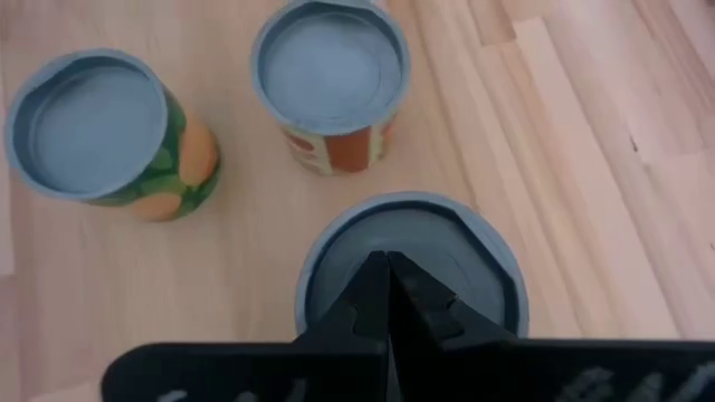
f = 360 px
- Euclidean the can located at (469, 251)–the point at (104, 199): 142 millimetres
- straight-line distance the point at (24, 211) to the point at (199, 275): 130 millimetres
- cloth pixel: not in frame
